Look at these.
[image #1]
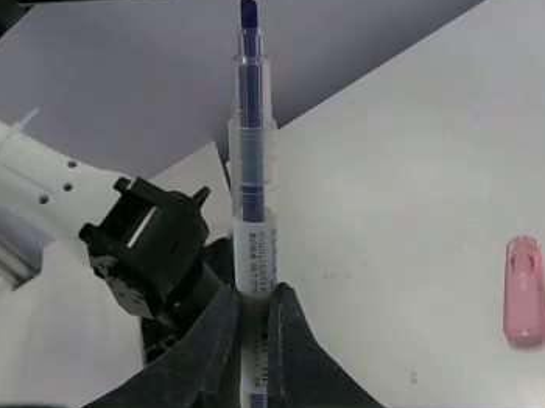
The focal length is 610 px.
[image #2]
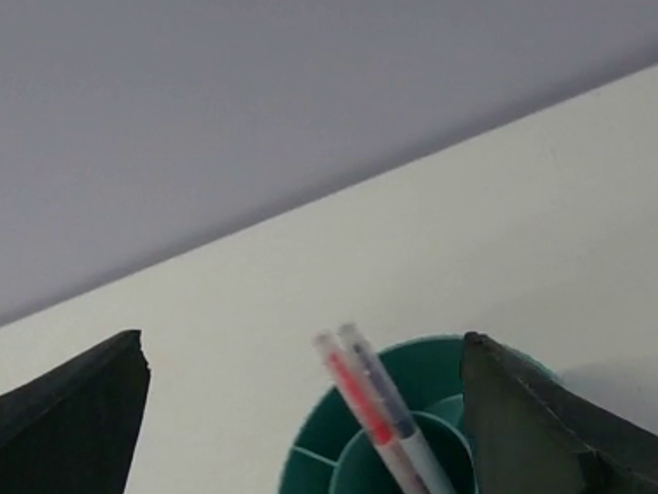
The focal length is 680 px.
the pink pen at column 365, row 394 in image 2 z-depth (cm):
26.1
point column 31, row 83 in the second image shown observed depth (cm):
43.3
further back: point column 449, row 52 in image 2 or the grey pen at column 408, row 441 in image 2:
point column 449, row 52 in image 2
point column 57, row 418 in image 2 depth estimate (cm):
10.1
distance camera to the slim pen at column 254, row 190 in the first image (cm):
13.1
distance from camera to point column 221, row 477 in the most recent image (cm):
44.7
